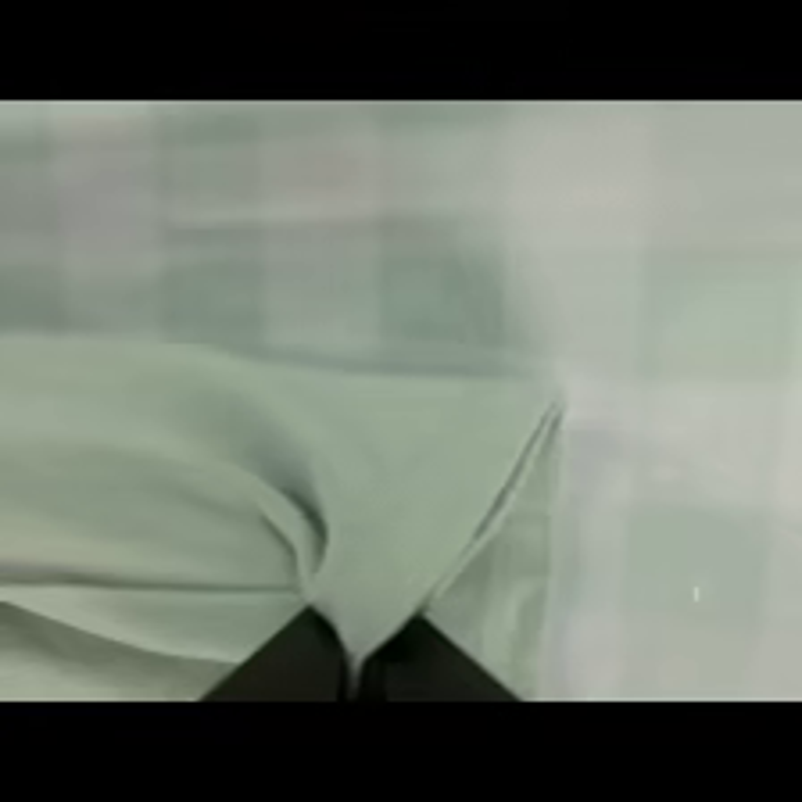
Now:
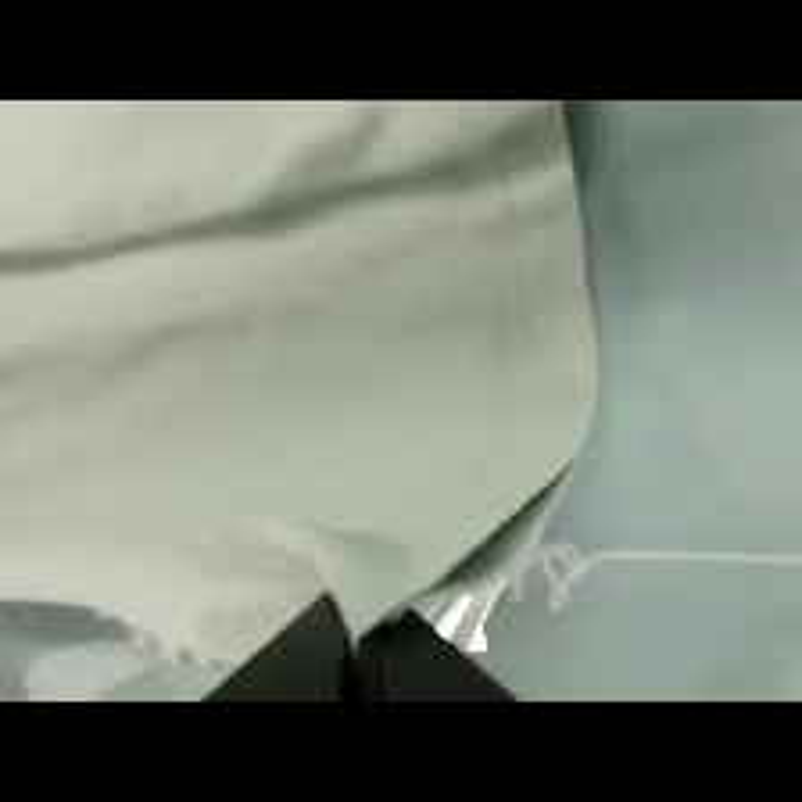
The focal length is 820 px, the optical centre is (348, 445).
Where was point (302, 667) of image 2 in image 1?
on the gripper
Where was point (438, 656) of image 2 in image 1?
on the gripper
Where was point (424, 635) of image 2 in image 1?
on the gripper
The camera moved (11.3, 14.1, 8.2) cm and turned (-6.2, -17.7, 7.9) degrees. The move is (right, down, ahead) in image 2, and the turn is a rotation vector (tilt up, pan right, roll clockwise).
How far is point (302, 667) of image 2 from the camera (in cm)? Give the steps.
Match in image 1: it moves with the camera, so can't triangulate
Depth by eye ≈ 14.2 cm
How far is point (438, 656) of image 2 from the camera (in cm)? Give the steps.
Match in image 1: it moves with the camera, so can't triangulate
Depth by eye ≈ 14.8 cm
